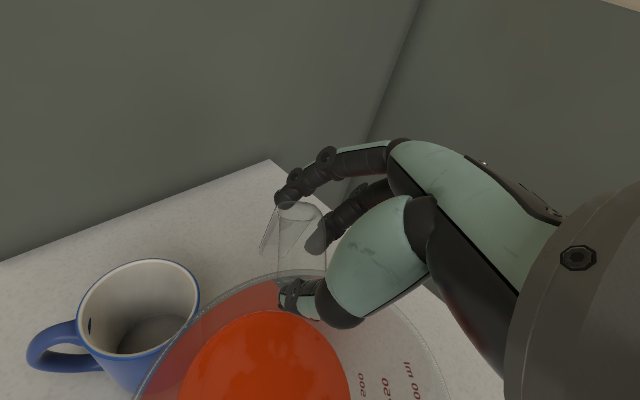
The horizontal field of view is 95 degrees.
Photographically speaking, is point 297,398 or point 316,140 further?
point 316,140

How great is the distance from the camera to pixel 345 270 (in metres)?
0.086

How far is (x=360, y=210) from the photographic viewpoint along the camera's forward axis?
16.0 centimetres

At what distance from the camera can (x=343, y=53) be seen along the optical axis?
514mm

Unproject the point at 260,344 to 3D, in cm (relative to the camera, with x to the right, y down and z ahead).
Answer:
(-4.0, 9.6, 19.8)

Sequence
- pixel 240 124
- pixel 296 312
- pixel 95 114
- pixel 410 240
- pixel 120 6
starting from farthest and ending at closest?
pixel 240 124 → pixel 95 114 → pixel 120 6 → pixel 296 312 → pixel 410 240

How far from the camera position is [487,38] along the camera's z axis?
541 millimetres

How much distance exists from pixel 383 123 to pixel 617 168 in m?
0.444

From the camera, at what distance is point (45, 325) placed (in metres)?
0.278

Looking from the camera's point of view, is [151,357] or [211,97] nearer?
[151,357]

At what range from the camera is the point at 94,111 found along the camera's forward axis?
0.288 metres

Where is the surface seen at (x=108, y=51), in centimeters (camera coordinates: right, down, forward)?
(-19.1, -13.4, 26.8)

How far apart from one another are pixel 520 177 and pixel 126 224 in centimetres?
68.4

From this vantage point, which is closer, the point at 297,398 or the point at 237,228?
the point at 297,398

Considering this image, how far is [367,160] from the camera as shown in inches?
5.01

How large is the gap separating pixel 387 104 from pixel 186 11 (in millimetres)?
523

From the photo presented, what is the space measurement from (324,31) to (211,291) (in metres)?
0.398

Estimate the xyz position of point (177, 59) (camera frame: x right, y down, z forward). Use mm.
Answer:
(-152, -150, 316)

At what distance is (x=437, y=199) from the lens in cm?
7.5

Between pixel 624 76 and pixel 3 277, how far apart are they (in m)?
0.834

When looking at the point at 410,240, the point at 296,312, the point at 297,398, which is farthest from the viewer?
the point at 297,398

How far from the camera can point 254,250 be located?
391mm

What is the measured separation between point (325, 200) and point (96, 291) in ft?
2.175
